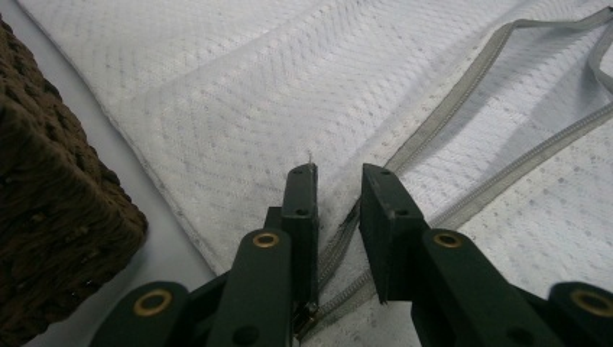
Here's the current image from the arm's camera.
1. Point to the grey zipper, then give the depth in cm.
[450, 103], 13.3cm
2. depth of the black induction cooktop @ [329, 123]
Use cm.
Black induction cooktop not found
